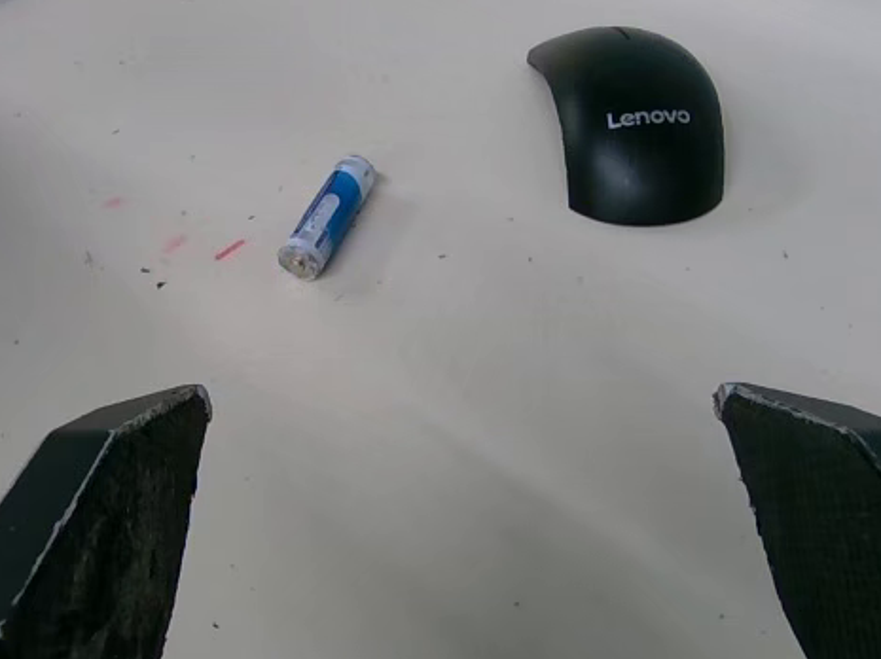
required jaw opening for the black mouse at (639, 106) ... 52 millimetres
